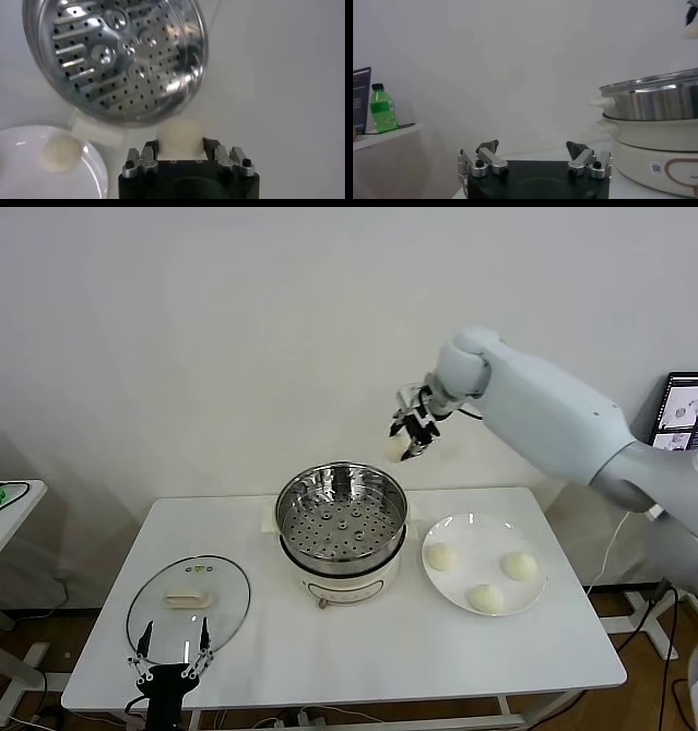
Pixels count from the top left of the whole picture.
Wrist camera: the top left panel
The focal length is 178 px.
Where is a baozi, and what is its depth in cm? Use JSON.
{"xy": [181, 139], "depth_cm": 23.4}
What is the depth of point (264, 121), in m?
0.63
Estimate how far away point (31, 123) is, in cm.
39.3
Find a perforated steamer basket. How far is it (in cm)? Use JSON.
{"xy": [116, 55], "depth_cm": 33.9}
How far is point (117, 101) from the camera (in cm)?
34.3
